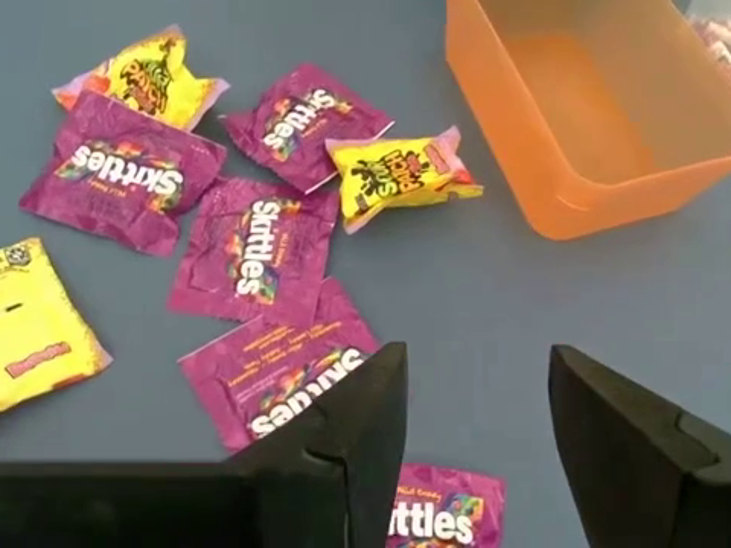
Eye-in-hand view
Would tapping the yellow candy packet near x=23, y=344 from the right move it closer to the middle of the image?
(A) yes
(B) no
B
If I poke the yellow candy packet near x=23, y=344 on its left side, will it slide toward the centre of the photo?
(A) no
(B) yes
B
